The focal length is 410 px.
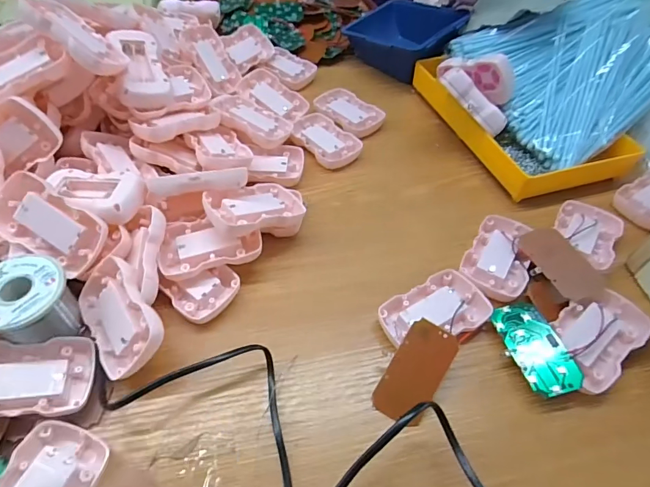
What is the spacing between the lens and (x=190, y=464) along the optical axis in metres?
0.27

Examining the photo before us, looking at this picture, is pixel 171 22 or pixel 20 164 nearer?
pixel 20 164

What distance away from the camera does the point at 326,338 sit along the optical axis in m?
0.34

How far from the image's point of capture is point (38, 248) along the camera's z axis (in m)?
0.32

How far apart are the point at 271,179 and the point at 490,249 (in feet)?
0.75

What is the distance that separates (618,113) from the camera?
45.0 cm

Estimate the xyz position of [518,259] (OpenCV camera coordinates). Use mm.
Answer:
(173, 14, 379)

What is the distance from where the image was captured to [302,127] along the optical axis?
49.5 centimetres

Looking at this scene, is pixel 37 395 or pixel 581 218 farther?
pixel 581 218

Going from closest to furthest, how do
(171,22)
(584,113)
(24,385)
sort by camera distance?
(24,385) < (584,113) < (171,22)

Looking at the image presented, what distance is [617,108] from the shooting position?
451mm

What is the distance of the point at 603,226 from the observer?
410mm

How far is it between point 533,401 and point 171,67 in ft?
1.53

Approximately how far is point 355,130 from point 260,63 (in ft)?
0.60

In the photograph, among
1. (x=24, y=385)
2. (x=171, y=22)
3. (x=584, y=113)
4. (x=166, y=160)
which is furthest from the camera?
(x=171, y=22)

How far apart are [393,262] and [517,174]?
162 millimetres

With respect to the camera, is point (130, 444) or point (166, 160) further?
point (166, 160)

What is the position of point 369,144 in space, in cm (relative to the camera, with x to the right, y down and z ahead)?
(5.3, -11.9, 49.5)

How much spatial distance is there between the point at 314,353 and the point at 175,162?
0.765 feet

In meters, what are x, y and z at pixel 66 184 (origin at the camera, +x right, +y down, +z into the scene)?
(-0.227, -0.052, 0.348)

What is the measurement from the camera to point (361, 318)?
35.1cm

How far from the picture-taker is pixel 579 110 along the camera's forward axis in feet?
1.47

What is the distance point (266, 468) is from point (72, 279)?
20.7cm
